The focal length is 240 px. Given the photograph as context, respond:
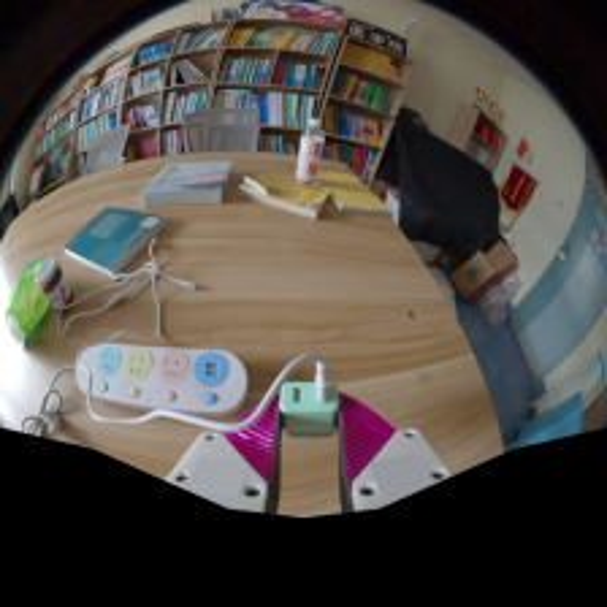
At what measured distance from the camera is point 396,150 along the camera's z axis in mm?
1583

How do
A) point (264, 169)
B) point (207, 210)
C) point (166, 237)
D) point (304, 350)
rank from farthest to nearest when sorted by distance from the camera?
1. point (264, 169)
2. point (207, 210)
3. point (166, 237)
4. point (304, 350)

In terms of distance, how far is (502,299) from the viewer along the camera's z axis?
1.532 metres

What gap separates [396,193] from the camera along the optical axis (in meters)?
1.818

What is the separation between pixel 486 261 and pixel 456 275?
0.345m

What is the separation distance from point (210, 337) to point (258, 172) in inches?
23.13

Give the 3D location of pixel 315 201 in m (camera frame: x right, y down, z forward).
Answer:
(0.028, -0.239, 0.526)

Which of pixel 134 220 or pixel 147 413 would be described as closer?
pixel 147 413

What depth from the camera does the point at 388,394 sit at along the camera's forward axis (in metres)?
0.290

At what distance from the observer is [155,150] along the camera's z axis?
4.280ft

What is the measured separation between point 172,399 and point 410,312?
0.391m

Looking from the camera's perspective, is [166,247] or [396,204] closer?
[166,247]

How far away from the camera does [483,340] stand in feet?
5.104

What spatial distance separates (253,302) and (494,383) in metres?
1.932

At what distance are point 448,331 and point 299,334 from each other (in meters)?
0.289

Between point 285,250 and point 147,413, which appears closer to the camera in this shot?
point 147,413

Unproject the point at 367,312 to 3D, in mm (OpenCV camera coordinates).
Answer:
(102, 16, 375)

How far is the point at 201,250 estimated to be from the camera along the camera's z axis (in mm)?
389

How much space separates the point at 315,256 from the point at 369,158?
185.5cm

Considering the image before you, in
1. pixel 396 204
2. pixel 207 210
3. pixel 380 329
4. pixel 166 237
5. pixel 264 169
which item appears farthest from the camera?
pixel 396 204

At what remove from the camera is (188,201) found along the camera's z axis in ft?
1.541

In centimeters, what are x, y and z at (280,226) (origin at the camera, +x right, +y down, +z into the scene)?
(-5.0, -16.2, 48.1)

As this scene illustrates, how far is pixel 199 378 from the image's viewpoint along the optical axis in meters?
0.225
